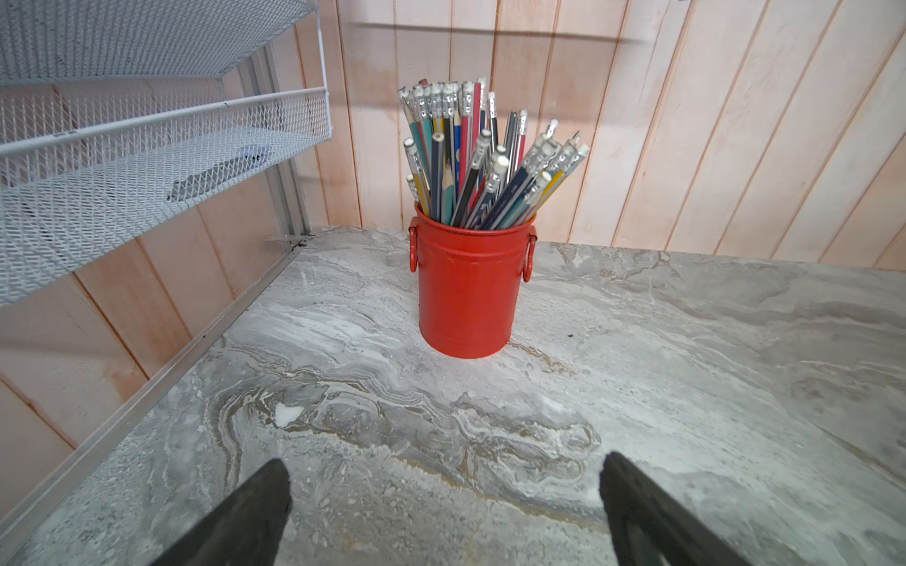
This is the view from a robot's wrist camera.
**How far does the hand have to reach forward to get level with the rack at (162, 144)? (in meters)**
Around 0.150m to go.

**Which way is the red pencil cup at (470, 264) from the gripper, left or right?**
Right, that's it.

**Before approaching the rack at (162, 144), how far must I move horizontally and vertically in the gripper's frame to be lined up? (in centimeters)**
To center the rack at (162, 144) on the tool axis, the gripper moves 16.8cm left and 7.7cm up.

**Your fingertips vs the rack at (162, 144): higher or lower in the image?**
In the image, the fingertips appear lower than the rack at (162, 144).

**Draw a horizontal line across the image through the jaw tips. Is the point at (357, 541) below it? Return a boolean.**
True.

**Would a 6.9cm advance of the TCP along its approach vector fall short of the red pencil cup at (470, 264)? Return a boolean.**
True

